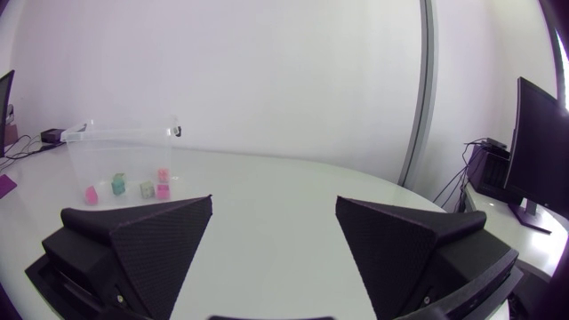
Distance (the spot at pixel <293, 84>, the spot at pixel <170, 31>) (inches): 22
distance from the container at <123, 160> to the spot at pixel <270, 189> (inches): 15
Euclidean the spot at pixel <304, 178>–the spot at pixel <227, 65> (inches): 20
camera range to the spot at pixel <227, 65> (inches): 28
